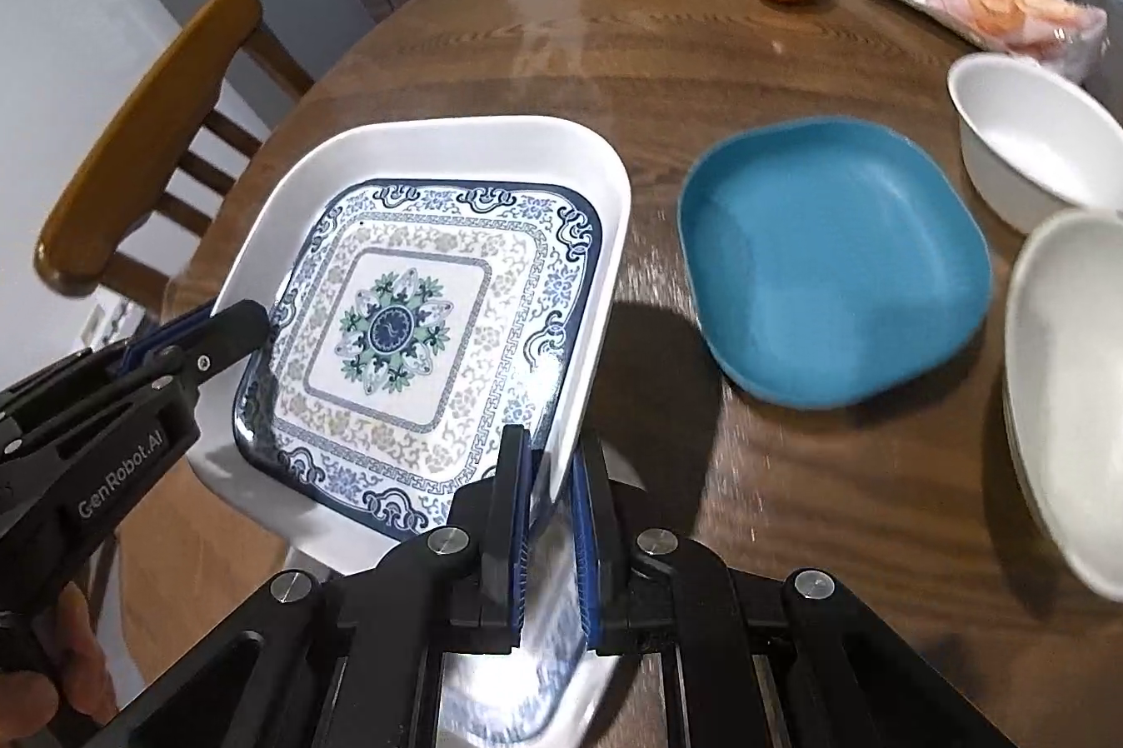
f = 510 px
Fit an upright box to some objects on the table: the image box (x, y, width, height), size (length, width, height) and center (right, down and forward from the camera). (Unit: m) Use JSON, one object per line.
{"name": "blue square plate", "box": [678, 118, 314, 291], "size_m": [0.127, 0.122, 0.026], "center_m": [0.114, -0.049, 0.186]}

